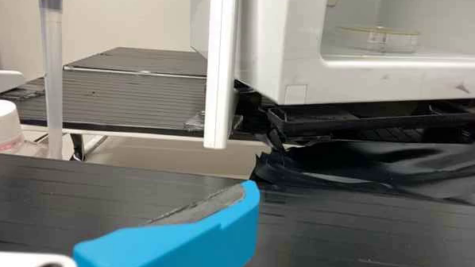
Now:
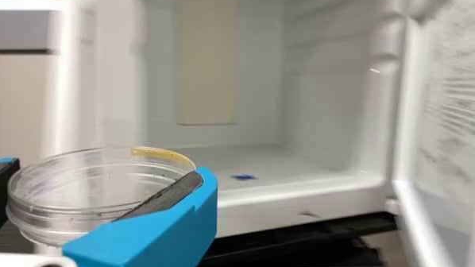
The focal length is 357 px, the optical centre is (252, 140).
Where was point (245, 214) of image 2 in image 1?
[406, 80]
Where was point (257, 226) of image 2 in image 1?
[414, 95]
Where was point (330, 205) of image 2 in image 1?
out of view
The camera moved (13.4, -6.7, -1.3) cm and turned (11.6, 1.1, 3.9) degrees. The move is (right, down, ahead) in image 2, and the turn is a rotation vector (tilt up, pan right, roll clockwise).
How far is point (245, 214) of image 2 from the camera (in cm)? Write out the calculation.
In image 1: (406, 80)
Lens distortion: small
Without the rotation = (406, 80) rotated by (-11.6, -1.1, -3.9) degrees = (394, 143)
Shift in x = 394 - 245 = 149 px
Pixels from centre = 394 - 252 = 142 px
Depth = (focal length × move right - pixels from centre × move ahead) / shift = (357 × 13.4 - 142 × (-1.3)) / 149 = (4783.8 - (-184.6)) / 149 = 4968.4 / 149 = 33.3 cm
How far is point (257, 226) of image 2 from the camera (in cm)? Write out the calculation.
In image 1: (414, 95)
Lens distortion: small
Without the rotation = (414, 95) rotated by (-11.6, -1.1, -3.9) degrees = (404, 157)
Shift in x = 404 - 257 = 147 px
Pixels from centre = 404 - 252 = 152 px
Depth = (focal length × move right - pixels from centre × move ahead) / shift = (357 × 13.4 - 152 × (-1.3)) / 147 = (4783.8 - (-197.6)) / 147 = 4981.4 / 147 = 33.9 cm
